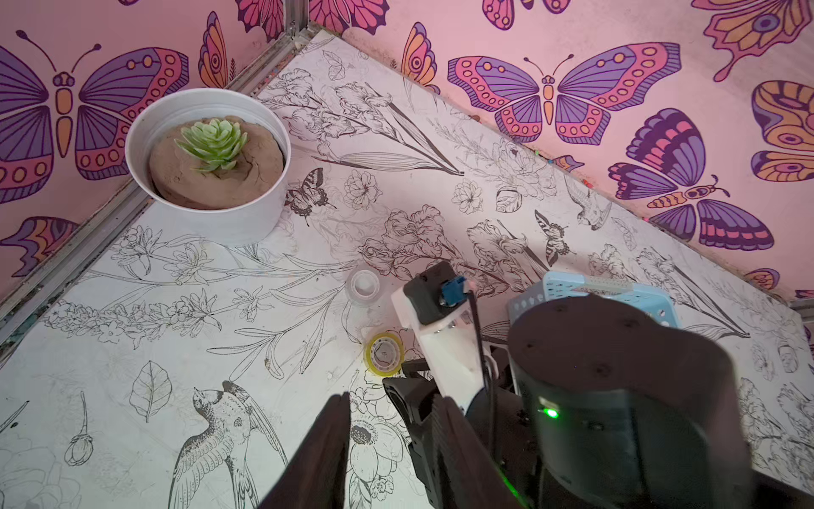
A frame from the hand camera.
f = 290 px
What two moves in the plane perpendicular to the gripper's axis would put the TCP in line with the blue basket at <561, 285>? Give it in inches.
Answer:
8.1 inches to the right and 4.2 inches down
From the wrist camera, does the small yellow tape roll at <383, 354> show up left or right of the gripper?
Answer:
Left
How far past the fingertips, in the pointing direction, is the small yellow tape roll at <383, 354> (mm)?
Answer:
189 millimeters
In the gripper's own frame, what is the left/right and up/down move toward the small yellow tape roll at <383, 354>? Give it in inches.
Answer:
0.5 inches to the left and 6.7 inches down
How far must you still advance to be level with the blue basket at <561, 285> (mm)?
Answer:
231 millimeters
